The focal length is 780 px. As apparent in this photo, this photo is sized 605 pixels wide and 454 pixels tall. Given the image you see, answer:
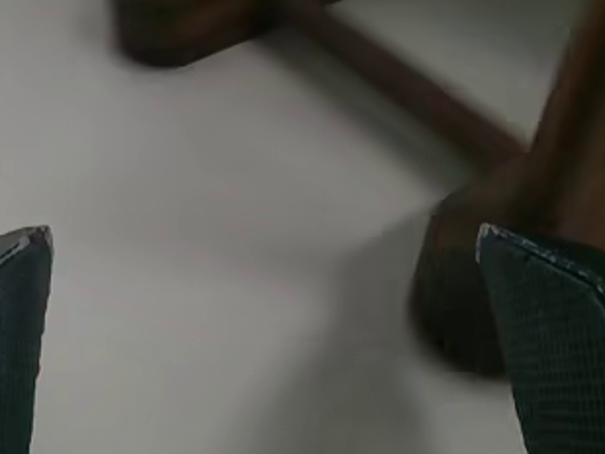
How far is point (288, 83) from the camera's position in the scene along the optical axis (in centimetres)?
16.1

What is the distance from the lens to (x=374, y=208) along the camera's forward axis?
0.137m

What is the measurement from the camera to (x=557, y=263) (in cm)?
9.0

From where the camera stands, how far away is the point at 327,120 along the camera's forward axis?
153 millimetres

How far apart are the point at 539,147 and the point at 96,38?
4.14 inches

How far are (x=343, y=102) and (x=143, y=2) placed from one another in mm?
45

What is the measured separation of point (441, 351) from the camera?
119 mm

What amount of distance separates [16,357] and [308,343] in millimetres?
46

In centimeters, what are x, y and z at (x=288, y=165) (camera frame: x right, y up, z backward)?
(-0.3, 1.1, -14.3)

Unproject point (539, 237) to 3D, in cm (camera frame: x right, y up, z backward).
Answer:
(3.0, -0.1, -10.3)

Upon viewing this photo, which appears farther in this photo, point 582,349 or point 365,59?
point 365,59

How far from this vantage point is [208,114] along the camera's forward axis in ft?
0.498

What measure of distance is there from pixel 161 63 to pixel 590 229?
90 mm

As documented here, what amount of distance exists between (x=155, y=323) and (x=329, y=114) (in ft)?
0.198

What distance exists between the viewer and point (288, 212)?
13.5 cm

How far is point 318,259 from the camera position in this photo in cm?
12.8

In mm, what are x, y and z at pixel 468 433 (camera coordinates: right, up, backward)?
(22, -28, -109)

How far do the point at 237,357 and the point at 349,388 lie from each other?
0.054ft

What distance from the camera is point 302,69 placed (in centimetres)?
16.4
